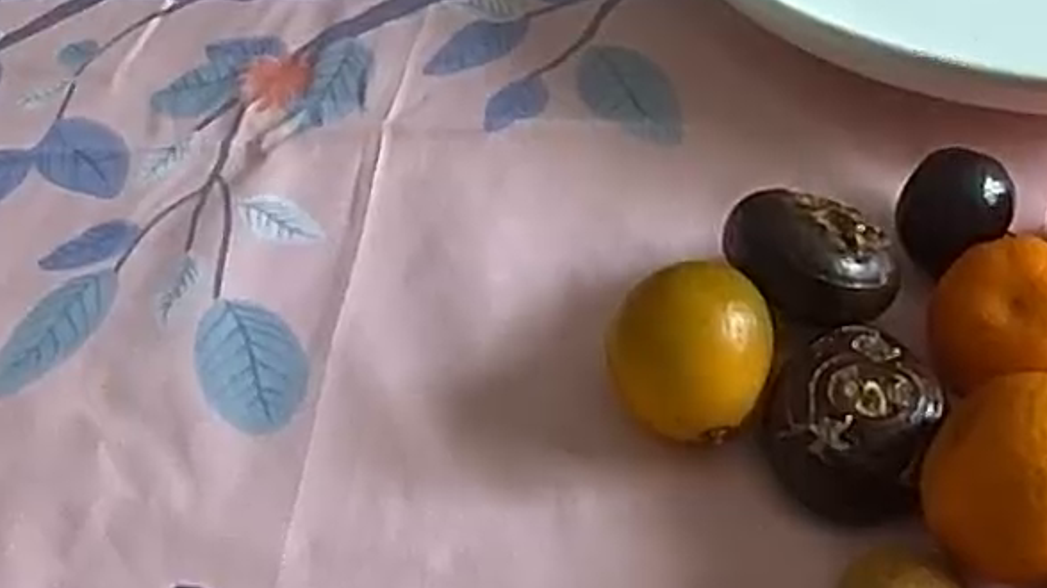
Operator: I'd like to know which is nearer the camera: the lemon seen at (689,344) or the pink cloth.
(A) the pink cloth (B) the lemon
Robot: (B) the lemon
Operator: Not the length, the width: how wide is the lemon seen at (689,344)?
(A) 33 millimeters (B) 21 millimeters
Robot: (A) 33 millimeters
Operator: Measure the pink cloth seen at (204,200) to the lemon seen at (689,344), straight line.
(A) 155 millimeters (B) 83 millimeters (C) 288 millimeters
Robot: (A) 155 millimeters
